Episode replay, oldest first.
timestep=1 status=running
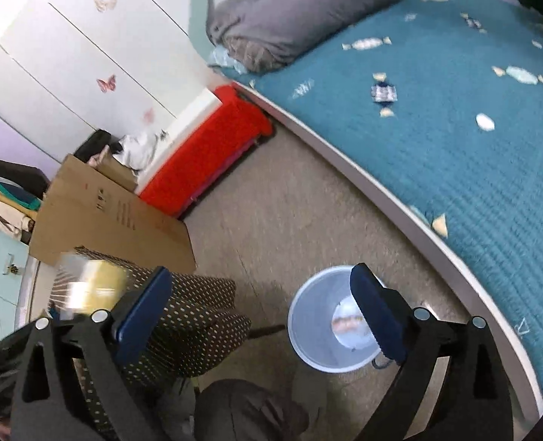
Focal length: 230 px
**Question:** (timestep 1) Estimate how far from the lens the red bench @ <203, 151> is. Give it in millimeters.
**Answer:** About 1144 millimetres

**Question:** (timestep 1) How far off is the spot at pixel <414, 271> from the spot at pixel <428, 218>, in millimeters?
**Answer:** About 425 millimetres

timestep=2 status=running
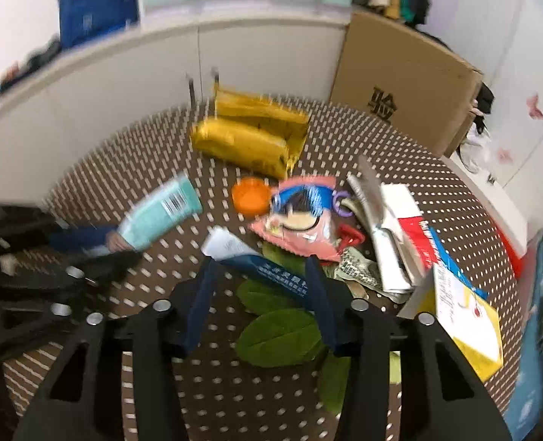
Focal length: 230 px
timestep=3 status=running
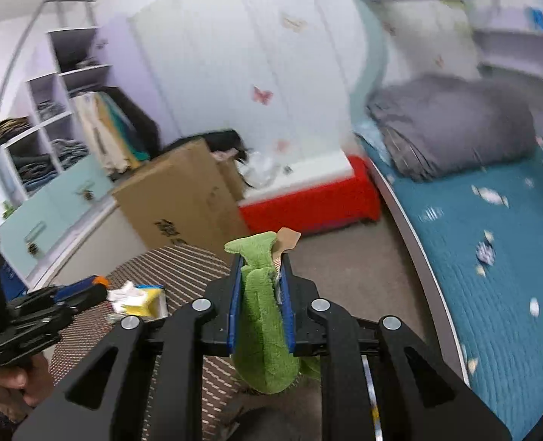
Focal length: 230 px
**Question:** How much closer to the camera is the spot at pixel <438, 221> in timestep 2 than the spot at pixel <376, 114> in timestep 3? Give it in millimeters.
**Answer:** 849 millimetres

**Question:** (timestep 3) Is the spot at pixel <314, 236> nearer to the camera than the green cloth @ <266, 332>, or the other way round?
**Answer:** The green cloth @ <266, 332>

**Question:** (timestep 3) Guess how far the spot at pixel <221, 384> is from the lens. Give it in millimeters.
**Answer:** About 235 millimetres

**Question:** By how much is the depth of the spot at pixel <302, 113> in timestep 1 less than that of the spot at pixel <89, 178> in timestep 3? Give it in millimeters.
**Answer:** 360 millimetres

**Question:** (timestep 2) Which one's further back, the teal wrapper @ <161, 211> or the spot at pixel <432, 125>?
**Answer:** The spot at pixel <432, 125>

